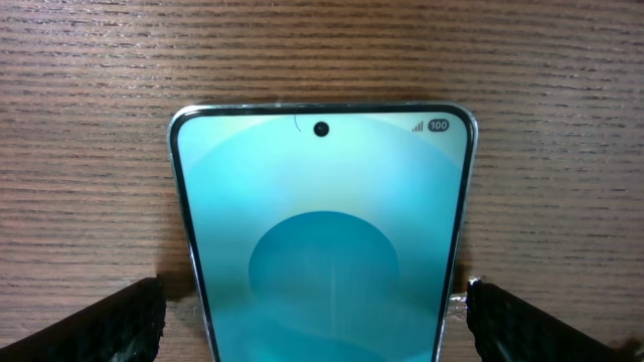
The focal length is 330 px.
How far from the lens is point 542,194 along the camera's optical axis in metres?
0.09

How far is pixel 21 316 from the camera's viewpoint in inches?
4.02

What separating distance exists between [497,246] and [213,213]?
83 mm

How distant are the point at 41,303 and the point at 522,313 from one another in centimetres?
13.6

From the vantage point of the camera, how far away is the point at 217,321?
9.5 cm

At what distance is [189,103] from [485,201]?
83mm

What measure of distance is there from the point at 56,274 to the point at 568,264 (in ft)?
0.51

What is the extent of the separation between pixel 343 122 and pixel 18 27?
75 mm

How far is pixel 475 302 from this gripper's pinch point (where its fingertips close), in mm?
47

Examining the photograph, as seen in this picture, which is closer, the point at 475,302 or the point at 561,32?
the point at 561,32

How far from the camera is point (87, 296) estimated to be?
10.0 centimetres

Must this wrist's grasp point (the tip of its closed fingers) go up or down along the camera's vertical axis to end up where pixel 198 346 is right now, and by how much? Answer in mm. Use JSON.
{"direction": "down", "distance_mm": 22}

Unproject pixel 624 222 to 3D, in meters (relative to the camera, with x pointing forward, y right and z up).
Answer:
(0.096, 0.090, -0.012)

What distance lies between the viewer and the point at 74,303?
0.10 meters

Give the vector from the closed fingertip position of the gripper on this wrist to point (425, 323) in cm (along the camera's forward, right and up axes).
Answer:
(0.2, 3.2, -0.8)

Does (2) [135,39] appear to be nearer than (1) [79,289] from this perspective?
Yes

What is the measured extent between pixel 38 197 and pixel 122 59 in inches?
1.82

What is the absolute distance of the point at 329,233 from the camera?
0.276 ft

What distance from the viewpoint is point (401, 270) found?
0.09 meters

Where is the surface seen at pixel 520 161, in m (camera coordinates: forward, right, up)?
(0.088, 0.054, 0.006)

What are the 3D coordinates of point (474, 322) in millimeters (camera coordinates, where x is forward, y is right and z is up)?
(98, 46, -43)

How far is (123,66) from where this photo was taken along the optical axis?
0.248ft

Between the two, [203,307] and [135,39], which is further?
[203,307]

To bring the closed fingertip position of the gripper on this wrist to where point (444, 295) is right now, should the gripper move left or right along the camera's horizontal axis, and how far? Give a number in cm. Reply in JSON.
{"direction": "right", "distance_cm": 3.6}

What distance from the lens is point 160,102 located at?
7.9cm
